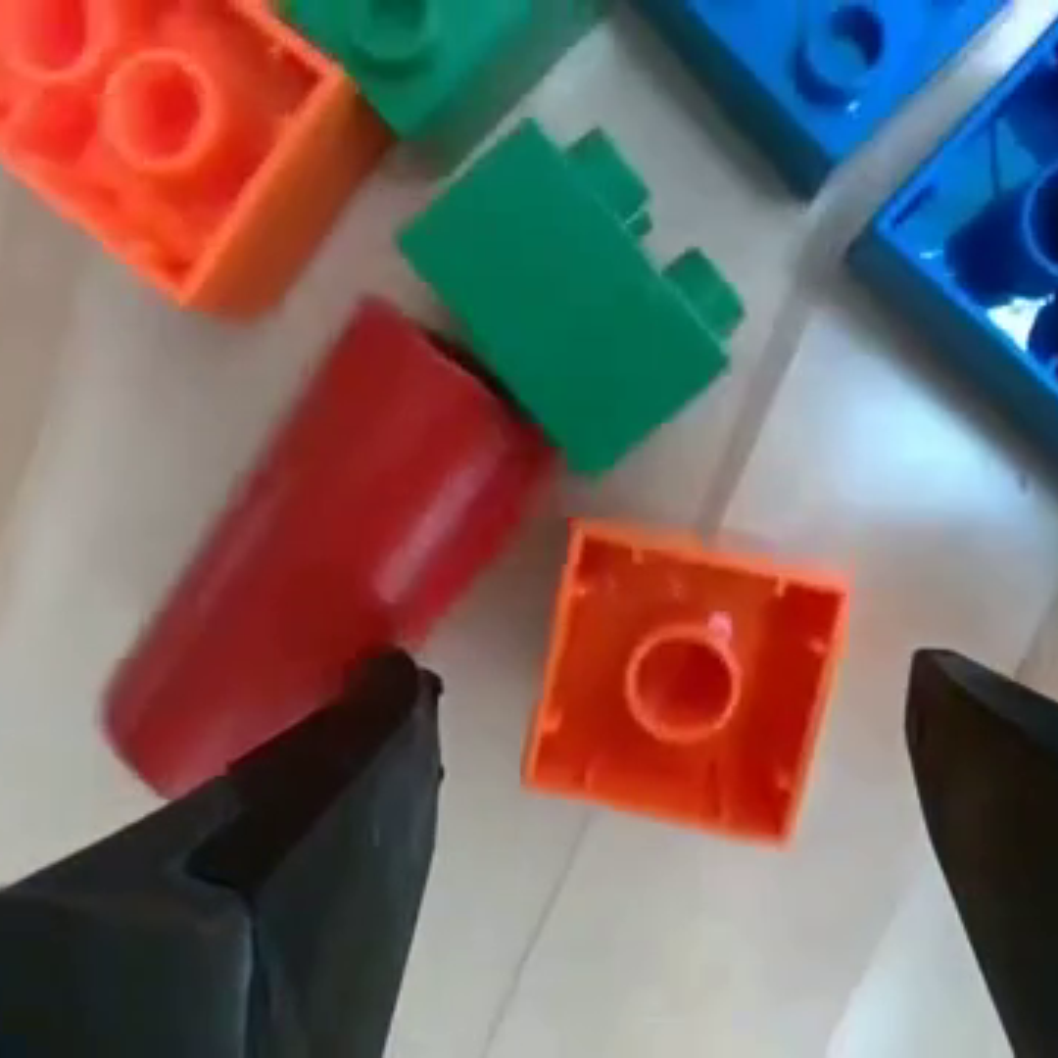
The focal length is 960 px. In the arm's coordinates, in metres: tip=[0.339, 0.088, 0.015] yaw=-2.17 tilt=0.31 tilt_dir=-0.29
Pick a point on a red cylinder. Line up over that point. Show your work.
Red cylinder: at (401, 474)
Spot straight below the gripper: (678, 702)
Gap right in the image ≈ -0.030 m
Gap up in the image ≈ 0.026 m
Image right, in the arm's axes = (cos(yaw), sin(yaw)) = (cos(-2.17), sin(-2.17)) = (-0.564, -0.826)
Image up, in the arm's axes = (-sin(yaw), cos(yaw)) = (0.826, -0.564)
Move = gap right * image right + gap up * image up = -0.030 * (-0.564, -0.826) + 0.026 * (0.826, -0.564) = (0.038, 0.010) m
New position = tip + move = (0.339, 0.088) + (0.038, 0.010) = (0.377, 0.098) m
Distance to move = sqrt(0.038^2 + 0.010^2) = 0.039 m
Lined up before the move (within 0.02 m)? 0.039 >= 0.02, so no
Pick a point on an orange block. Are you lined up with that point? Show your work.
Orange block: at (695, 650)
Spot straight below the gripper: (678, 702)
Gap right in the image ≈ 0.002 m
Gap up in the image ≈ 0.006 m
Image right, in the arm's axes = (cos(yaw), sin(yaw)) = (cos(-2.17), sin(-2.17)) = (-0.564, -0.826)
Image up, in the arm's axes = (-sin(yaw), cos(yaw)) = (0.826, -0.564)
Move = gap right * image right + gap up * image up = 0.002 * (-0.564, -0.826) + 0.006 * (0.826, -0.564) = (0.004, -0.005) m
New position = tip + move = (0.339, 0.088) + (0.004, -0.005) = (0.343, 0.083) m
Distance to move = sqrt(0.004^2 + (-0.005)^2) = 0.006 m
Lined up (within 0.02 m)? 0.006 < 0.02, so yes
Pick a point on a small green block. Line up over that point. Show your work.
Small green block: at (598, 333)
Spot straight below the gripper: (678, 702)
Gap right in the image ≈ -0.008 m
Gap up in the image ≈ 0.039 m
Image right, in the arm's axes = (cos(yaw), sin(yaw)) = (cos(-2.17), sin(-2.17)) = (-0.564, -0.826)
Image up, in the arm's axes = (-sin(yaw), cos(yaw)) = (0.826, -0.564)
Move = gap right * image right + gap up * image up = -0.008 * (-0.564, -0.826) + 0.039 * (0.826, -0.564) = (0.037, -0.015) m
New position = tip + move = (0.339, 0.088) + (0.037, -0.015) = (0.376, 0.073) m
Distance to move = sqrt(0.037^2 + (-0.015)^2) = 0.040 m
Lined up before the move (within 0.02 m)? 0.040 >= 0.02, so no
